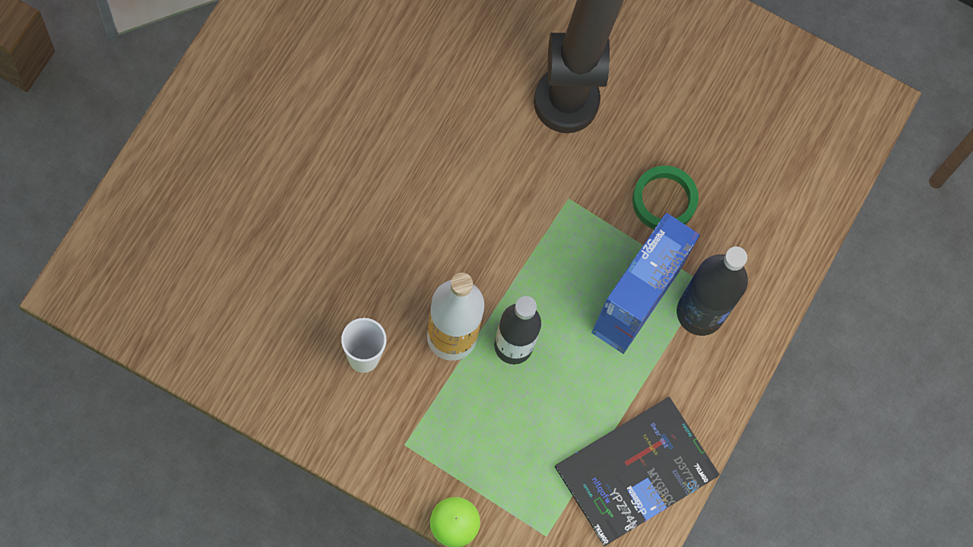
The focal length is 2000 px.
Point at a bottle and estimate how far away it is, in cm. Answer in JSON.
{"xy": [455, 317], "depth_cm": 283.3}
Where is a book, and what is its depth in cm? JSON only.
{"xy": [636, 471], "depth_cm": 298.9}
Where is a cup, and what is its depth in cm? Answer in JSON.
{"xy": [363, 343], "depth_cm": 302.4}
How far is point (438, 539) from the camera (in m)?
2.918
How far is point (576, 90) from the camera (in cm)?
302.2
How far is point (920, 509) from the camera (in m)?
3.727
